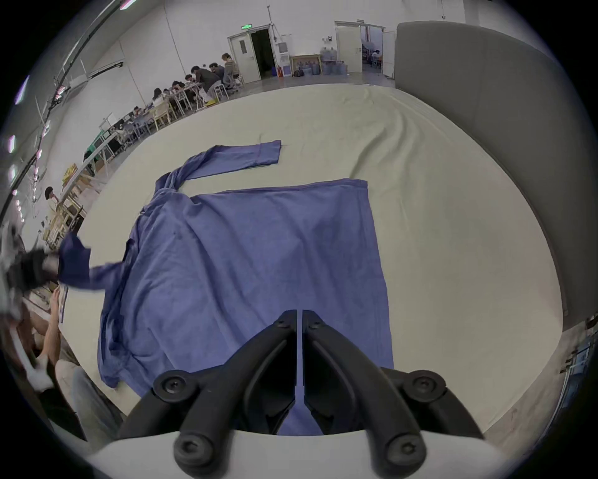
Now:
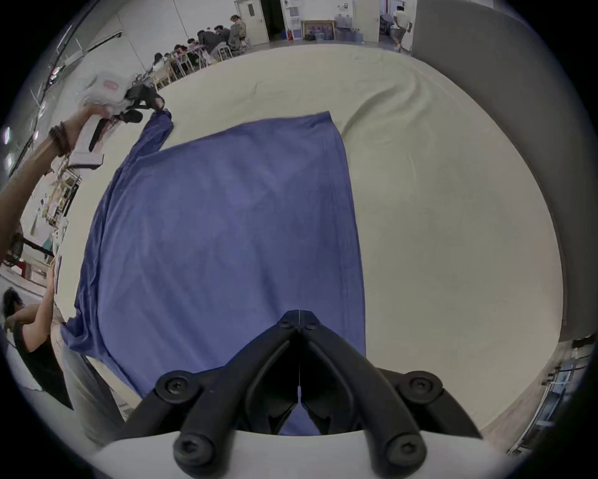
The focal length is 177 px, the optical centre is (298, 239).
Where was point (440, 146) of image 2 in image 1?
[427, 188]
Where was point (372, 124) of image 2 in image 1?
[368, 178]
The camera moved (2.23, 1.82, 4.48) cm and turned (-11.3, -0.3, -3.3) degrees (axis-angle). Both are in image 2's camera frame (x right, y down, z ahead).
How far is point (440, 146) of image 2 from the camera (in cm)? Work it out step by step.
Match in image 1: (427, 188)
Lens distortion: too large to triangulate
Depth by eye ≈ 19.5 cm
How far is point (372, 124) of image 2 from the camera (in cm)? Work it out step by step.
Match in image 1: (368, 178)
Lens distortion: too large to triangulate
Depth by eye ≈ 21.8 cm
